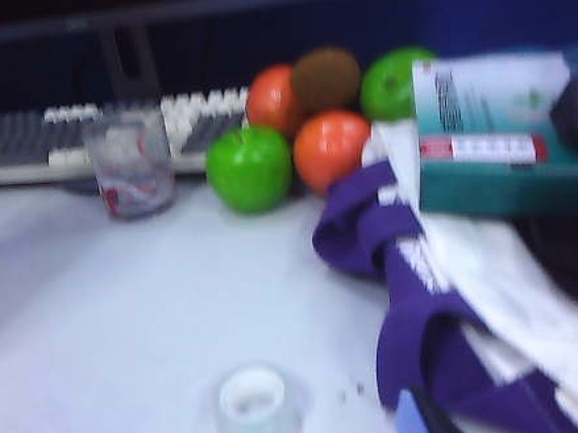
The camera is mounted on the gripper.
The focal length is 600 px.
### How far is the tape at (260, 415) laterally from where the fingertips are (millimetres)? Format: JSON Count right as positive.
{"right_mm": 24}

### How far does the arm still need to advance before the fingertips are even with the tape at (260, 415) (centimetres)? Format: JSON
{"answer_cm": 14.6}

